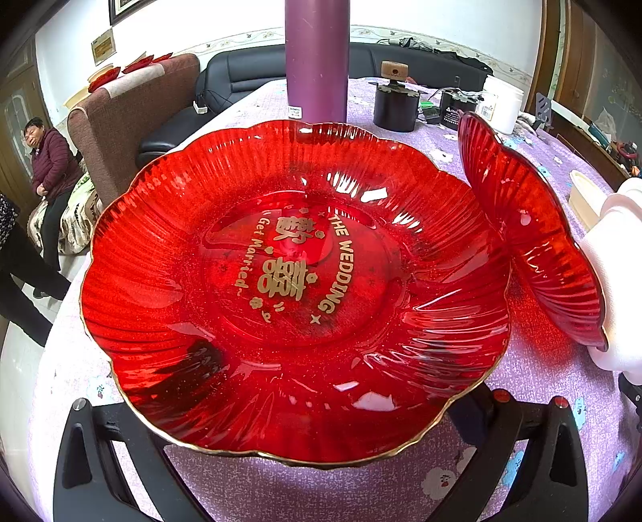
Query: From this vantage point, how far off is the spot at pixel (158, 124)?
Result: 933 millimetres
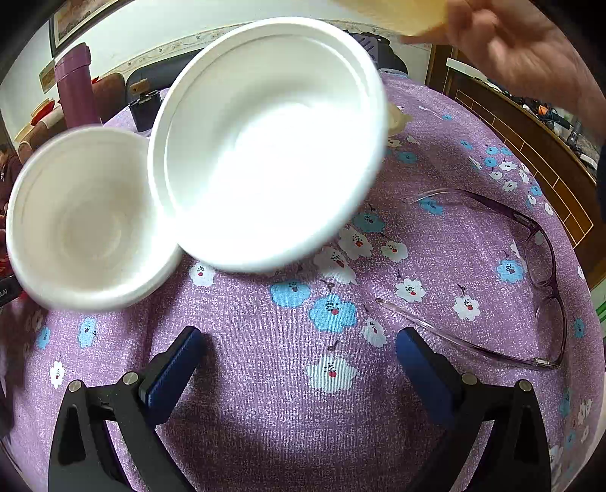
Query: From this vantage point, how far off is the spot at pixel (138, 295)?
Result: 101 millimetres
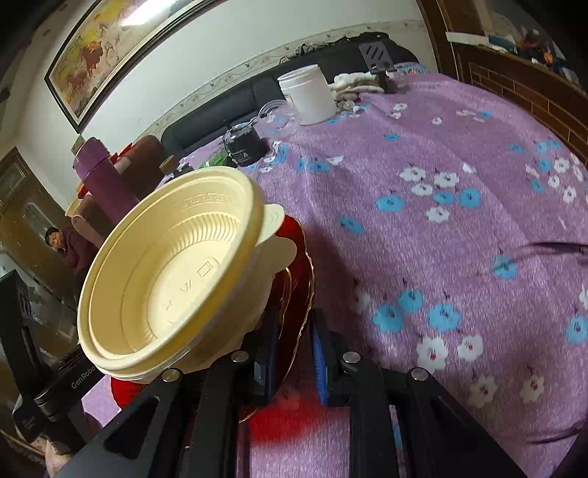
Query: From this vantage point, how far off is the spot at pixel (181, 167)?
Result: 343 millimetres
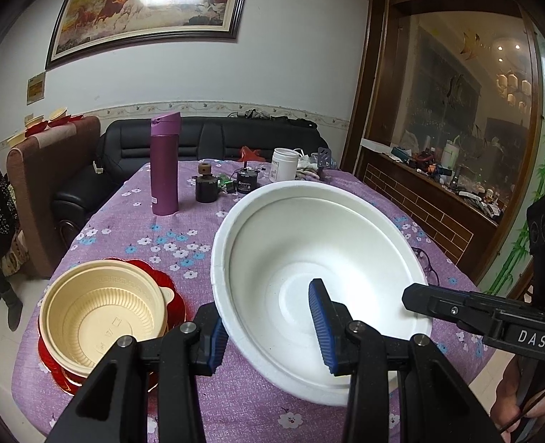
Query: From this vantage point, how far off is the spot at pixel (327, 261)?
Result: 171 millimetres
